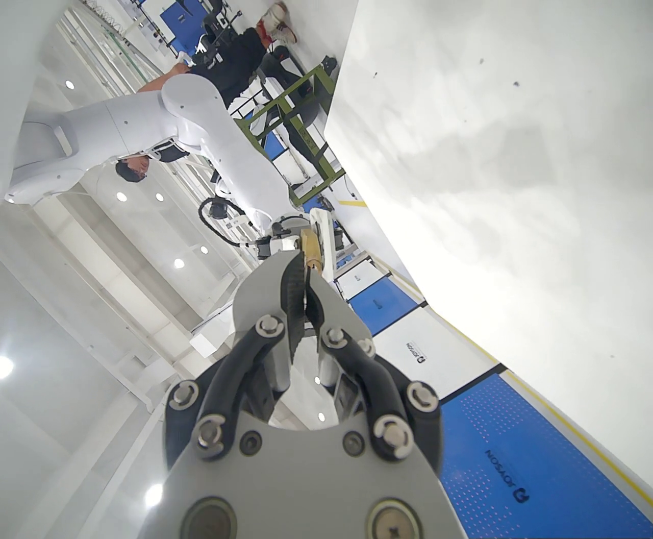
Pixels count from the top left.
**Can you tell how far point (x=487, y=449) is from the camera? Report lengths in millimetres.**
1678

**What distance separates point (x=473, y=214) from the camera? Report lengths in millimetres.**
267

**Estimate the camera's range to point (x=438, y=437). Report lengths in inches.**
2.4

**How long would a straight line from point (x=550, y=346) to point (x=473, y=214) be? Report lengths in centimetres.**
18.9

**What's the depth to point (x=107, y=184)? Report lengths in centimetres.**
416.5

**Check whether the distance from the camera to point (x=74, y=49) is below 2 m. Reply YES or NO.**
NO.

